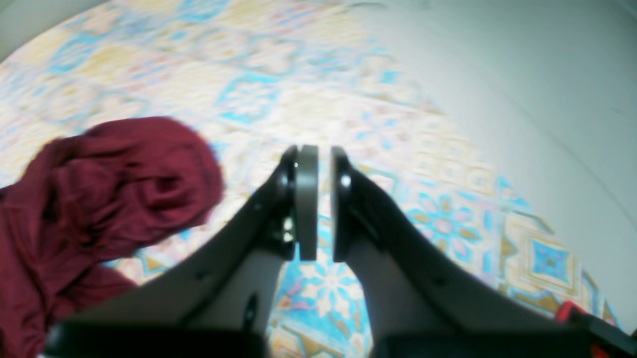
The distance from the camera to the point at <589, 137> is 29.6 cm.
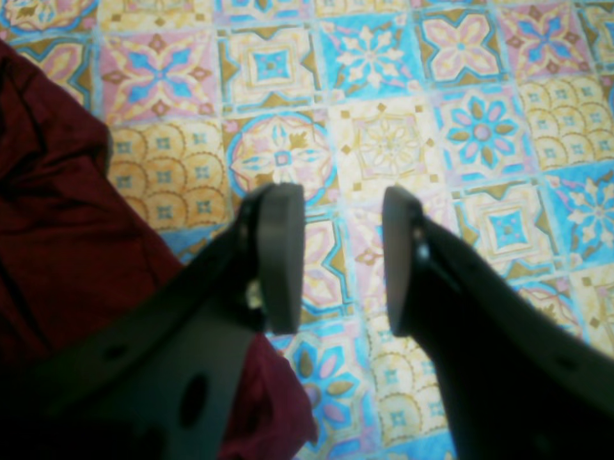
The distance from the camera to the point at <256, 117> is 28.7 cm.
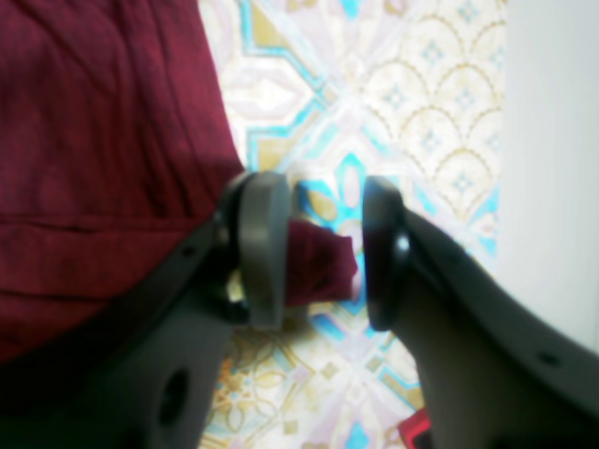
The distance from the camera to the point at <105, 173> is 14.5 cm.
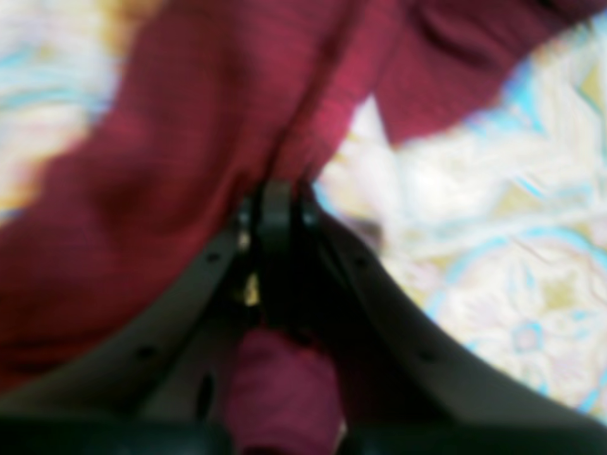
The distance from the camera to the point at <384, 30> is 11.6 cm.
